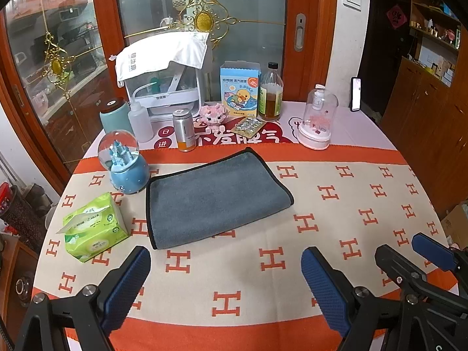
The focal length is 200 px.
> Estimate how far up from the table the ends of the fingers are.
225 mm
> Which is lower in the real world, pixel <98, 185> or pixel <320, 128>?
Pixel <98, 185>
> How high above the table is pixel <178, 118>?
103 mm
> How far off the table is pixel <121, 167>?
75 mm
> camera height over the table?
348 mm
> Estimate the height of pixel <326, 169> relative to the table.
0 mm
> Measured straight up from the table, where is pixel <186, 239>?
16 mm
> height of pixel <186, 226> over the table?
20 mm
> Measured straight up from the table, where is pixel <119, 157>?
95 mm
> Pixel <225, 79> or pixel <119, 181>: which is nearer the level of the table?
Pixel <119, 181>
